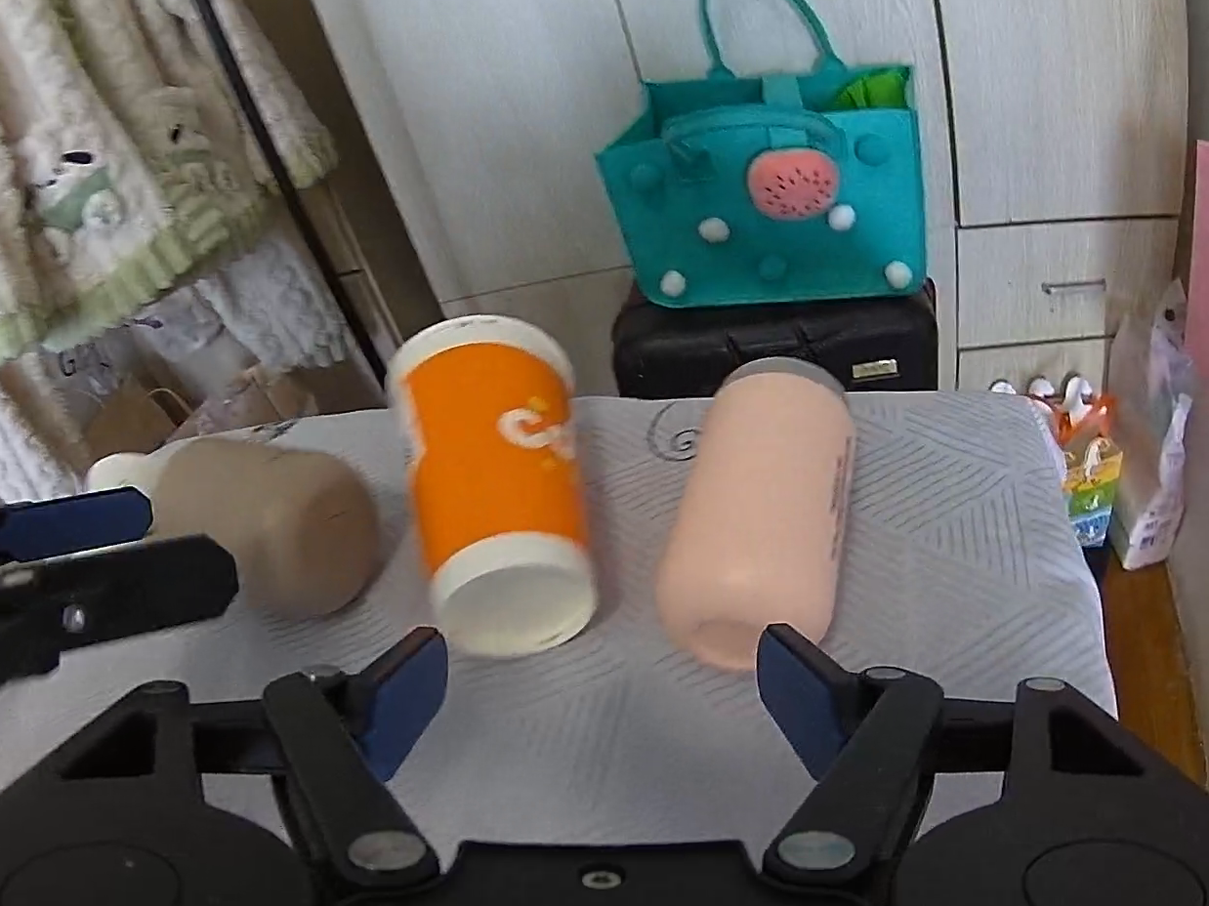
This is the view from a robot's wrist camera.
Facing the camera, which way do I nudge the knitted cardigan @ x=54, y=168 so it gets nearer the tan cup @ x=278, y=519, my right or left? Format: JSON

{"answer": "left"}

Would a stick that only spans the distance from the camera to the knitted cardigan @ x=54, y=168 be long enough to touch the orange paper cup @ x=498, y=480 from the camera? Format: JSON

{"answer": "yes"}

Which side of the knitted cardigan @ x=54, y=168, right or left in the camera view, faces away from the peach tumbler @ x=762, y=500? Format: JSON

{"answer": "left"}

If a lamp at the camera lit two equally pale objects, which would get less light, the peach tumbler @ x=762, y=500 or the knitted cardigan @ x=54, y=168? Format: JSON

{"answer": "the knitted cardigan"}

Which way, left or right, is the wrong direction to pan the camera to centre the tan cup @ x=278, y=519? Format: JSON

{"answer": "right"}

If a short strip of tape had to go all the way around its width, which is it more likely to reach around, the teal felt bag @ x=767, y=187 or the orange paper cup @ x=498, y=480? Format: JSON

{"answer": "the orange paper cup"}

